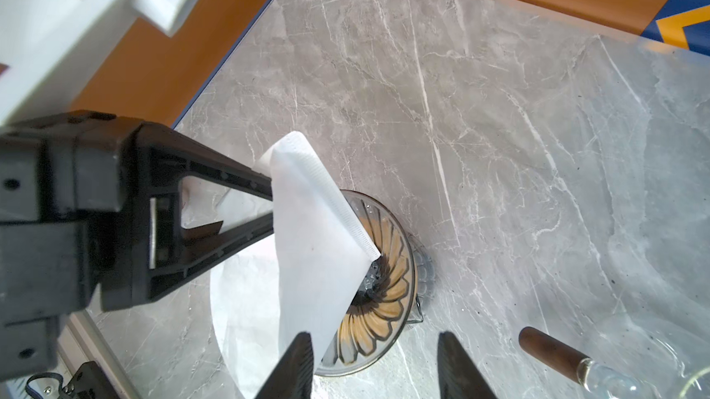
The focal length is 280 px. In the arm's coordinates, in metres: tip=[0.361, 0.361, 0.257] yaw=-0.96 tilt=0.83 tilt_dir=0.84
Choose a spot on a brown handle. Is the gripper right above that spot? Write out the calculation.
Brown handle: at (541, 345)
Going straight down, the gripper lands at: (406, 322)
Gap right in the image ~ 0.101 m
Gap up in the image ~ -0.025 m
Image right, in the arm's axes = (cos(yaw), sin(yaw)) = (cos(-0.96), sin(-0.96)) = (0.574, -0.819)
Image up, in the arm's axes = (-sin(yaw), cos(yaw)) = (0.819, 0.574)
Move = gap right * image right + gap up * image up = 0.101 * (0.574, -0.819) + (-0.025) * (0.819, 0.574) = (0.037, -0.097) m
Goal = tip + move = (0.361, 0.361) + (0.037, -0.097) = (0.398, 0.264) m
Length of the move = sqrt(0.037**2 + (-0.097)**2) = 0.104 m
Lined up (within 0.02 m)? 0.104 >= 0.02, so no
